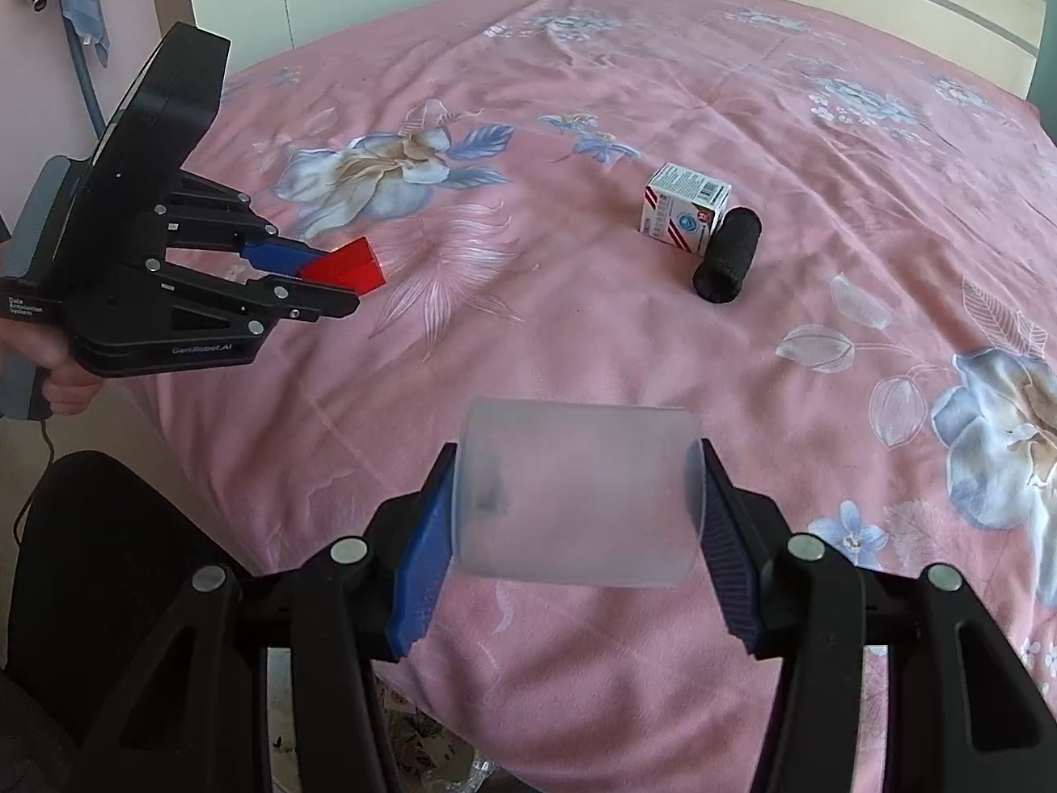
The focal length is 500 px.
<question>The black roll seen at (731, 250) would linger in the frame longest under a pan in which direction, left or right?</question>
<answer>Right.</answer>
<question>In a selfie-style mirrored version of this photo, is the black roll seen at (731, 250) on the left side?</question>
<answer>Yes.</answer>
